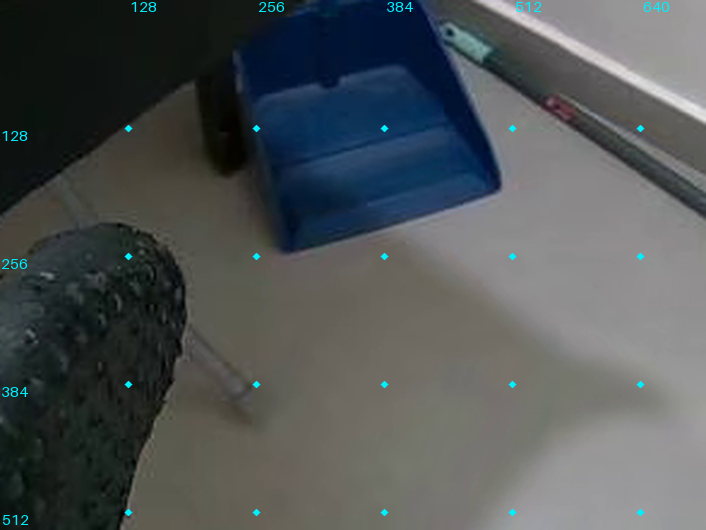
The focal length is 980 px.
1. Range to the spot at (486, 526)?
It's about 86 centimetres away.
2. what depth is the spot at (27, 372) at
Looks like 7 centimetres.
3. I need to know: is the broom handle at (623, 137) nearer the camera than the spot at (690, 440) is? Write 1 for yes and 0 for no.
0
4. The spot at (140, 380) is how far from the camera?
9 centimetres, roughly.
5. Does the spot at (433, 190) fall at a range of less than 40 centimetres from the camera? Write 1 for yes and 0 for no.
0
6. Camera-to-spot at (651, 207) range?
Looks like 104 centimetres.
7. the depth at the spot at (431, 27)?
Close to 103 centimetres.
